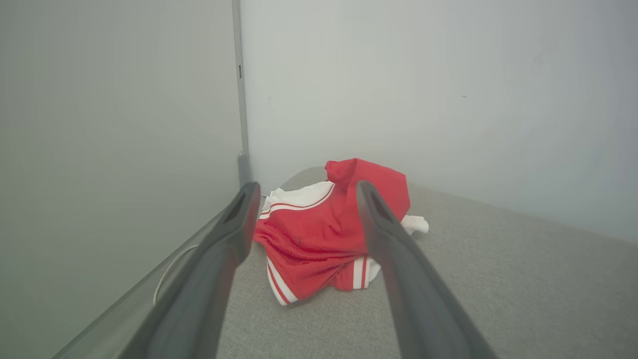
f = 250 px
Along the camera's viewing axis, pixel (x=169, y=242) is 67.0 cm out.
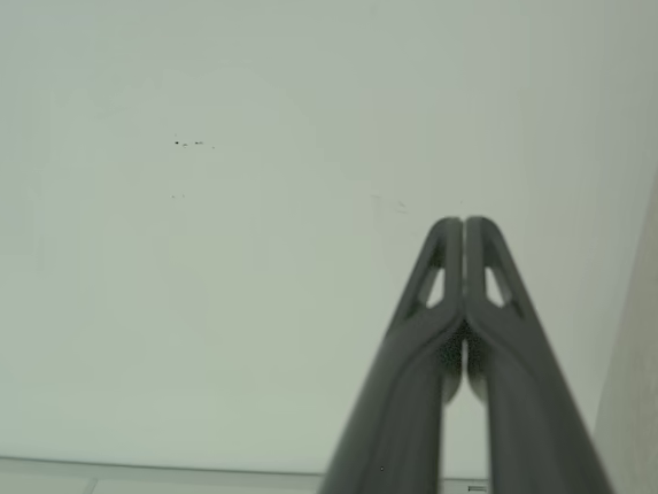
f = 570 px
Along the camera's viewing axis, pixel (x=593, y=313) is 74.7 cm out.
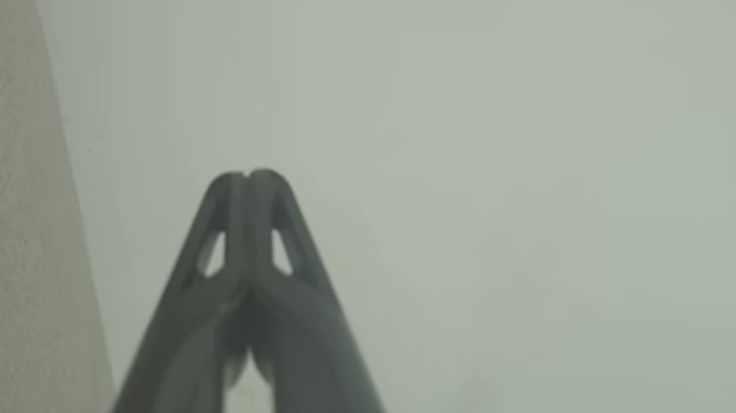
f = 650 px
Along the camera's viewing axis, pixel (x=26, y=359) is 33.8 cm out.
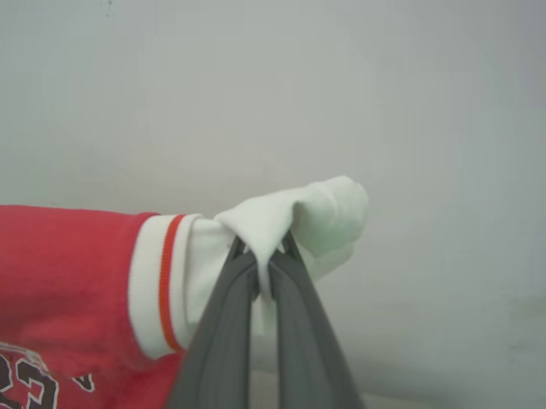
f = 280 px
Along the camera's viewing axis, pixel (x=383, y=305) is 48.3 cm out.
